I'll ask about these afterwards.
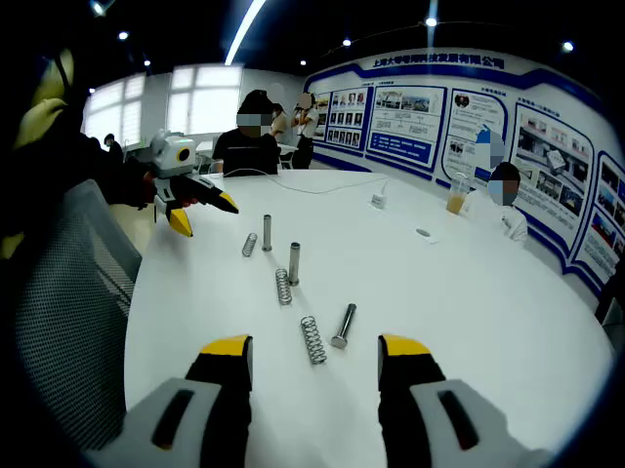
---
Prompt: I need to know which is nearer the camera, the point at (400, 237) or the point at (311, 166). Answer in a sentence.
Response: Of the point at (400, 237) and the point at (311, 166), the one in front from the camera's view is the point at (400, 237).

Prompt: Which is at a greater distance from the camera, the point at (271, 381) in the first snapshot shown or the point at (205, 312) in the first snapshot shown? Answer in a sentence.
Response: Between the point at (205, 312) in the first snapshot shown and the point at (271, 381) in the first snapshot shown, the one that lies farther from the camera is the point at (205, 312) in the first snapshot shown.

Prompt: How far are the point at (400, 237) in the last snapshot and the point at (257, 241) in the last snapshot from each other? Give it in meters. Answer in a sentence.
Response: A string stretched from the point at (400, 237) in the last snapshot to the point at (257, 241) in the last snapshot would measure 0.302 meters.

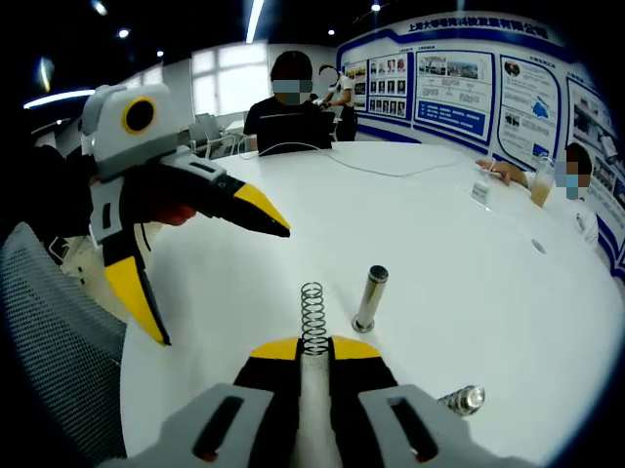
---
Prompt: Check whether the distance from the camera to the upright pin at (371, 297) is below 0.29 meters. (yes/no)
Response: Yes.

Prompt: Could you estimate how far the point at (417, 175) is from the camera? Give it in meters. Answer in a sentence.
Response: The depth of the point at (417, 175) is 0.423 meters.

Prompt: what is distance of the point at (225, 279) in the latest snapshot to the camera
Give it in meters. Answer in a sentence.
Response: The camera is separated from the point at (225, 279) in the latest snapshot by 0.183 meters.

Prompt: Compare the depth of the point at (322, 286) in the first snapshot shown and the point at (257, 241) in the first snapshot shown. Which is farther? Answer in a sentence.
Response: Of the pair the point at (322, 286) in the first snapshot shown and the point at (257, 241) in the first snapshot shown, the one farther out is the point at (257, 241) in the first snapshot shown.

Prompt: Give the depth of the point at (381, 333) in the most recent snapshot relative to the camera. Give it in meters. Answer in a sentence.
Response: Seen from the camera, the point at (381, 333) in the most recent snapshot lies at a depth of 0.138 meters.

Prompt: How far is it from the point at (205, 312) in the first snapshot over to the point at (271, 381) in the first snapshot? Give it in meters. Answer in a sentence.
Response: A string stretched from the point at (205, 312) in the first snapshot to the point at (271, 381) in the first snapshot would measure 0.109 meters.

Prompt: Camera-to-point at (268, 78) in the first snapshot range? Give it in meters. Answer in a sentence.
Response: The point at (268, 78) in the first snapshot is at a depth of 3.572 meters.

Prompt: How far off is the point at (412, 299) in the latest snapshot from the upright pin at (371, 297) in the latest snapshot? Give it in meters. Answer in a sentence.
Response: The point at (412, 299) in the latest snapshot lies at a distance from the upright pin at (371, 297) in the latest snapshot of about 0.069 meters.

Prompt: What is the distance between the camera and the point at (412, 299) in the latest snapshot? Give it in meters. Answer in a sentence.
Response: Along the camera's viewing axis, the point at (412, 299) in the latest snapshot is 0.160 meters out.

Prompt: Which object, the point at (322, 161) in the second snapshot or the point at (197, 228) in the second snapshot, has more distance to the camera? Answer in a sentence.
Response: Checking the point at (322, 161) in the second snapshot against the point at (197, 228) in the second snapshot, the farther from the camera turns out to be the point at (322, 161) in the second snapshot.

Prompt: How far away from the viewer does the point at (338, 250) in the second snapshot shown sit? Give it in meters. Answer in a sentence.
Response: From where the picture was taken, the point at (338, 250) in the second snapshot shown is about 0.215 meters away.

